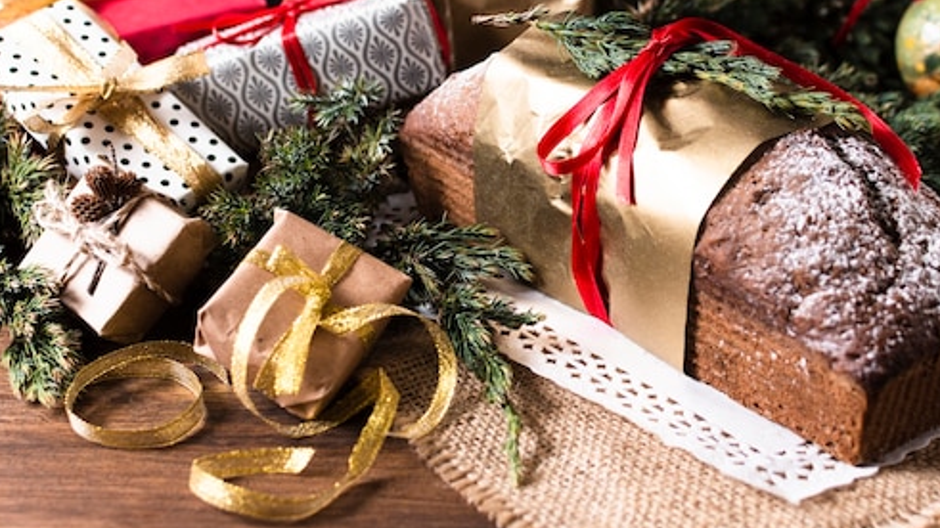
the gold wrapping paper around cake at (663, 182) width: 0.09 metres
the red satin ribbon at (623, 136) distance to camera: 0.61 metres
